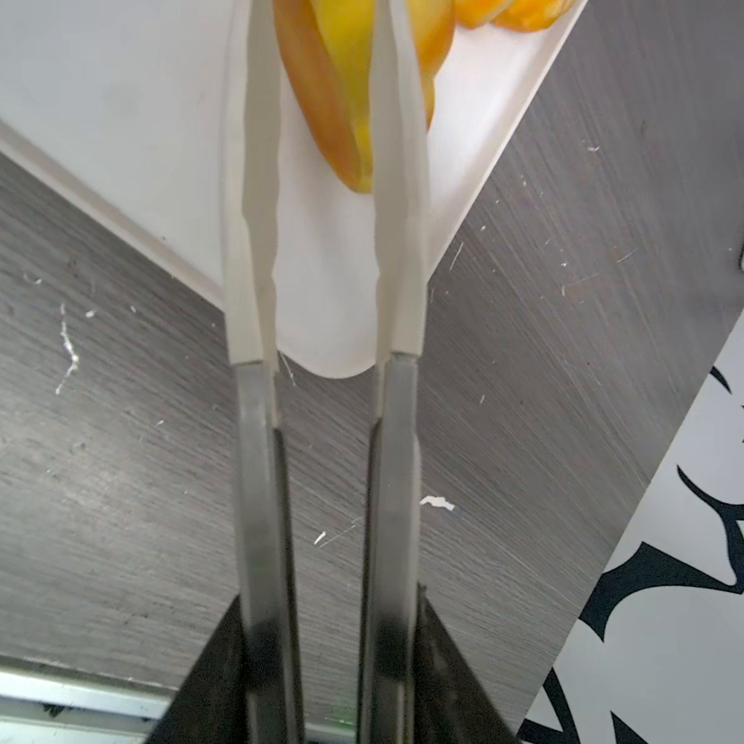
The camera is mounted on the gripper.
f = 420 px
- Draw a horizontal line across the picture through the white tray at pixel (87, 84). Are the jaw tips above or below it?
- Below.
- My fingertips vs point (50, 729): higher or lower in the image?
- Higher.
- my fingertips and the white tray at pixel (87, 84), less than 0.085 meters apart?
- No.
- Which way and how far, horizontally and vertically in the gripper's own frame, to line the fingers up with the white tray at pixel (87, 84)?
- Left by 0.080 meters, up by 0.107 meters.
